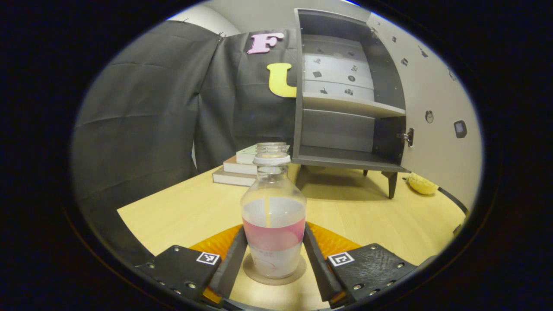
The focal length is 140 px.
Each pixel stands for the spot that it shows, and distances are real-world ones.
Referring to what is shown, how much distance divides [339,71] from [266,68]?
1.691ft

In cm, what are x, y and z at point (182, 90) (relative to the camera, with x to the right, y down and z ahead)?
(-65.7, -53.3, 69.7)

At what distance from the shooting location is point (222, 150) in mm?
951

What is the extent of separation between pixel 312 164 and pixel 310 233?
0.28 m

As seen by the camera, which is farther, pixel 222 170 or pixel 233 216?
pixel 222 170

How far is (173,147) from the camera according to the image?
72.2 centimetres

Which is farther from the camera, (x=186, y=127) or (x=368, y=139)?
(x=186, y=127)

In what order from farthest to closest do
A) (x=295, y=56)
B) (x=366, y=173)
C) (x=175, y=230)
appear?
(x=295, y=56)
(x=366, y=173)
(x=175, y=230)

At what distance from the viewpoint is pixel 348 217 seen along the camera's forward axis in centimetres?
30.1

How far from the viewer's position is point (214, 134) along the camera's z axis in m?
0.92

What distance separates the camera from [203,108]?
876 mm

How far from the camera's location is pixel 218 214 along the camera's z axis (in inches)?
12.20

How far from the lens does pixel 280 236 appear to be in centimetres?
9.9

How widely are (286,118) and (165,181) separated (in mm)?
911

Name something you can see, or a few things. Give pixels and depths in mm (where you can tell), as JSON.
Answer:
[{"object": "dark grey cabinet", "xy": [345, 108], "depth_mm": 430}, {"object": "clear bottle", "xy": [274, 233]}, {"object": "round brown coaster", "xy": [274, 280]}]

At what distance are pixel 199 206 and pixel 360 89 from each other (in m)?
0.87

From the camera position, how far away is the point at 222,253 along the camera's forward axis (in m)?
0.08

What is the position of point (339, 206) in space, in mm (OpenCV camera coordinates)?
(188, 165, 355)
